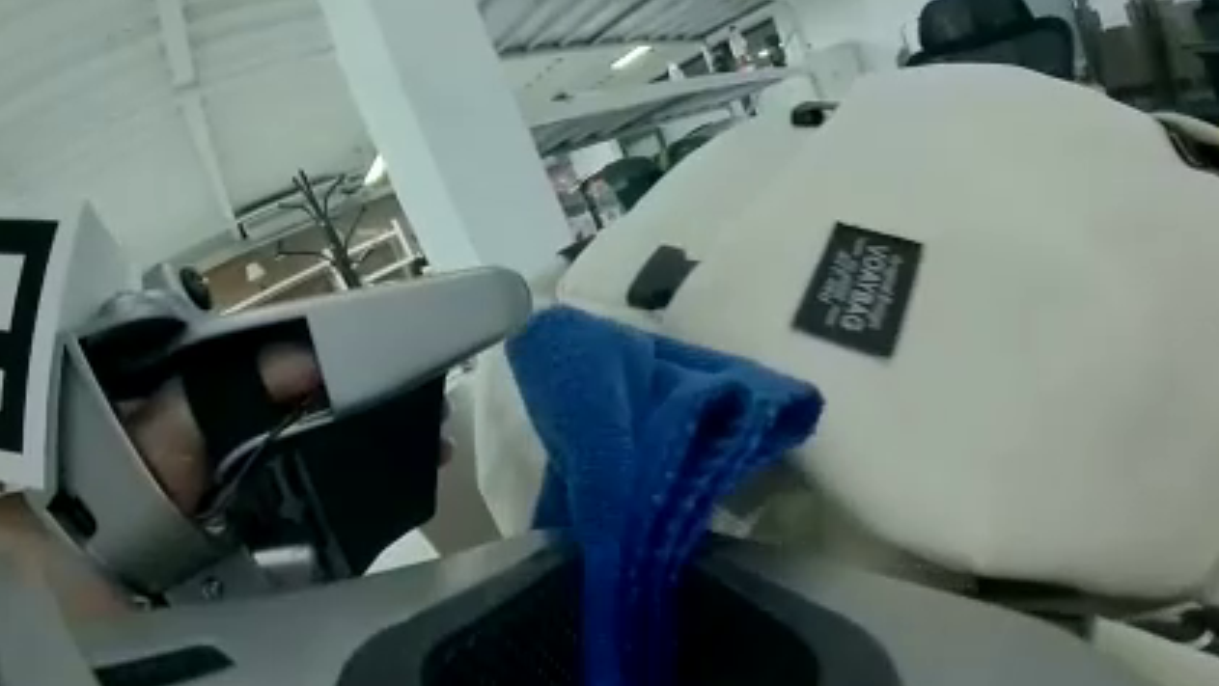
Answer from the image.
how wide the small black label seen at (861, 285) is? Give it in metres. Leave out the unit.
0.029

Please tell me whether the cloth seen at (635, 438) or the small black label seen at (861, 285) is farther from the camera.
small black label

